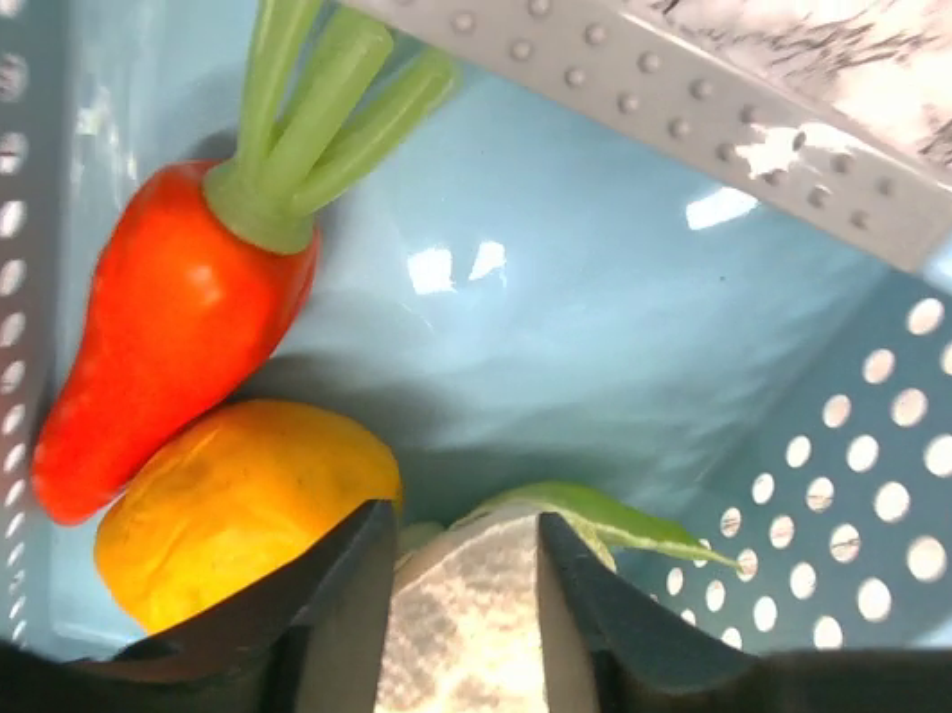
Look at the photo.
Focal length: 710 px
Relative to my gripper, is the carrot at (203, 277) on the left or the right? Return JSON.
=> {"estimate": "left"}
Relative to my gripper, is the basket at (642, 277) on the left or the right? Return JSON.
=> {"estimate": "right"}
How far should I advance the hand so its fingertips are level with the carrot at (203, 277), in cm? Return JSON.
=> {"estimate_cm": 3.1}
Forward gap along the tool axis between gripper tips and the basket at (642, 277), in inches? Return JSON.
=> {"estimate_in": 2.5}
